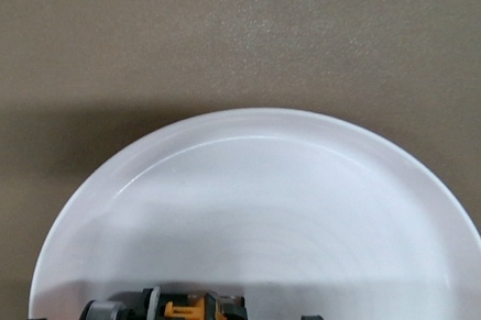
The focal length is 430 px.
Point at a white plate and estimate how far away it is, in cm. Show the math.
Location: (294, 211)
Edges: (30, 311), (475, 230)
Span in the image = sqrt((475 - 30)^2 + (311 - 230)^2) = 452 px
True span: about 17.8 cm
Distance from the camera = focal length * true span / span in the image = 430 * 17.8 / 452 = 16.9 cm
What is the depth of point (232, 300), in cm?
18.1
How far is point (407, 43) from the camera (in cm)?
16.4
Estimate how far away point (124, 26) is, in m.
0.17
